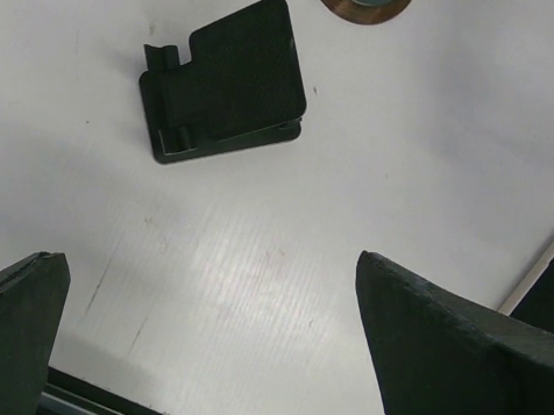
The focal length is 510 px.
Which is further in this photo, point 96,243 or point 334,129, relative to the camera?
point 334,129

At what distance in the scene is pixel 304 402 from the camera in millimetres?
393

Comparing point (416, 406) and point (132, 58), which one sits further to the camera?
point (132, 58)

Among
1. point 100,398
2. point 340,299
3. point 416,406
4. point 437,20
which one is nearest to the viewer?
point 416,406

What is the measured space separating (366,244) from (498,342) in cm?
32.8

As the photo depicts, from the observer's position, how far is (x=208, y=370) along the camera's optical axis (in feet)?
1.23

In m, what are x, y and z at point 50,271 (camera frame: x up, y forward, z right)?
(-0.017, 0.130, -0.061)

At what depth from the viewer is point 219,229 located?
14.89 inches

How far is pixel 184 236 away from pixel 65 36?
0.559 feet

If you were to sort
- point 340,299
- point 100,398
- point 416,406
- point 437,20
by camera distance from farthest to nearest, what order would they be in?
point 437,20 → point 340,299 → point 100,398 → point 416,406

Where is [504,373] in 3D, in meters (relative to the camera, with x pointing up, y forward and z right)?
(-0.024, 0.077, 0.032)

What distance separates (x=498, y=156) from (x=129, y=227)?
308 mm

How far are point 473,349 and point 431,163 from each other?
359 millimetres

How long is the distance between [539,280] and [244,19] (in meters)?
0.33

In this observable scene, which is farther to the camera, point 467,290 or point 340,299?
point 467,290

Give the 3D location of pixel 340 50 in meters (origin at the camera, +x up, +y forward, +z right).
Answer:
(0.125, 0.409, 0.049)

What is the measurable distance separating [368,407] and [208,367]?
0.13m

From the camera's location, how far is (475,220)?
0.44 metres

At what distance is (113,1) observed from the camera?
14.19 inches

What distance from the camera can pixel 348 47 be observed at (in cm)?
41.1

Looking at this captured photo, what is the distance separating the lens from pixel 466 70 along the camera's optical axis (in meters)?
0.44

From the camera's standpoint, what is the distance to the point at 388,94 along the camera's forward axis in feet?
1.38

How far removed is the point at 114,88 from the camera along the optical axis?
14.13 inches
